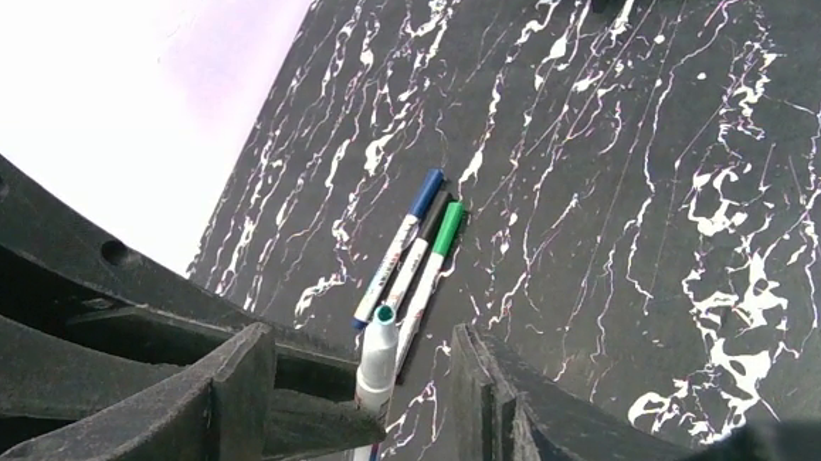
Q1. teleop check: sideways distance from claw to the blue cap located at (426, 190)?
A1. right by 3.8 cm

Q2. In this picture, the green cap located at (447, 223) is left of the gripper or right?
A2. right

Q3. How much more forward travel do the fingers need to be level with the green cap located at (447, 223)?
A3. 23.4 cm

